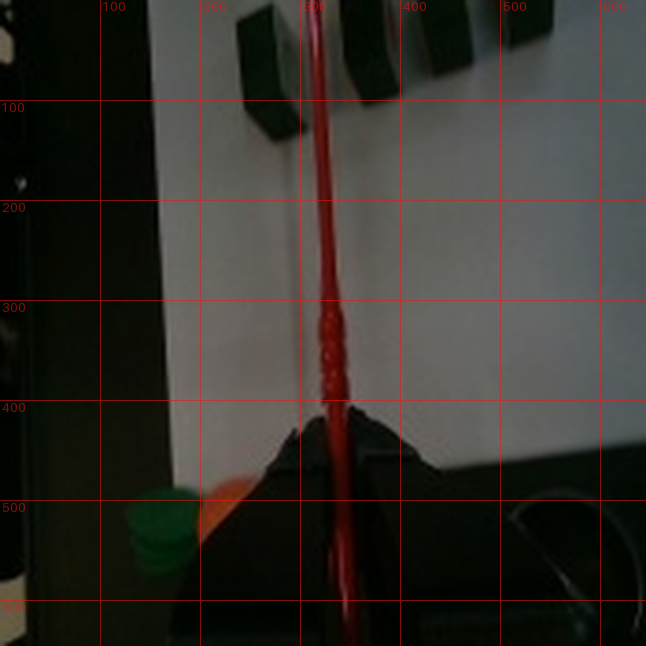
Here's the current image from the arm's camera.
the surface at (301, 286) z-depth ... 28 centimetres
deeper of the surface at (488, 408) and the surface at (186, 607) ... the surface at (488, 408)
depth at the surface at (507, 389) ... 25 centimetres
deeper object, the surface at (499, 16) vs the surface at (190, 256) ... the surface at (190, 256)
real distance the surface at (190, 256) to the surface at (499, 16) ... 17 centimetres
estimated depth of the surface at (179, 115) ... 32 centimetres
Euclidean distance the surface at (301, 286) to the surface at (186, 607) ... 22 centimetres
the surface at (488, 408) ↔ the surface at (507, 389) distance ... 1 centimetre
